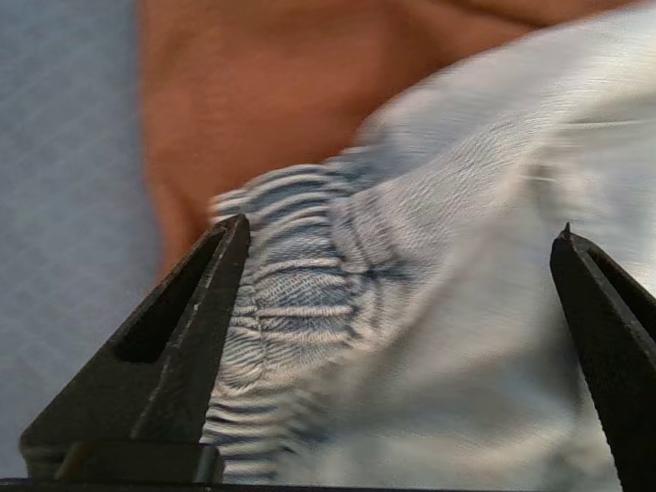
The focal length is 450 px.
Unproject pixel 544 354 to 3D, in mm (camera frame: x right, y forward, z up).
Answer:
(65, 128, -32)

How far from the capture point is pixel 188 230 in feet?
0.472

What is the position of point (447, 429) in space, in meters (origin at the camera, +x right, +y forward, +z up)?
(0.036, 0.132, -0.055)

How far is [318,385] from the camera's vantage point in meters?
0.133

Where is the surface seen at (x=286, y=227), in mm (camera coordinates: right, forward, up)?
(-11, 131, 5)

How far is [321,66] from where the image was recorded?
140 millimetres

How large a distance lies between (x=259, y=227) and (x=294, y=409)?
0.055 m

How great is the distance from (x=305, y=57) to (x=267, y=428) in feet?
0.369

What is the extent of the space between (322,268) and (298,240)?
0.035 ft

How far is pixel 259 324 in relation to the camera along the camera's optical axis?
0.426 ft

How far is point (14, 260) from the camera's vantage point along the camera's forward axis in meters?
0.149

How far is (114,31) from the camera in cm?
14.5

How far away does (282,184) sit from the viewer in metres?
0.134

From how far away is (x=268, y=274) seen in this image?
13.0 centimetres

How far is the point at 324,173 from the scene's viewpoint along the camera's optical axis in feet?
0.433

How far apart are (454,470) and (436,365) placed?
3.4 centimetres

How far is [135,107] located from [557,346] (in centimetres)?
14.9

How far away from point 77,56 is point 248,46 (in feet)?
0.173
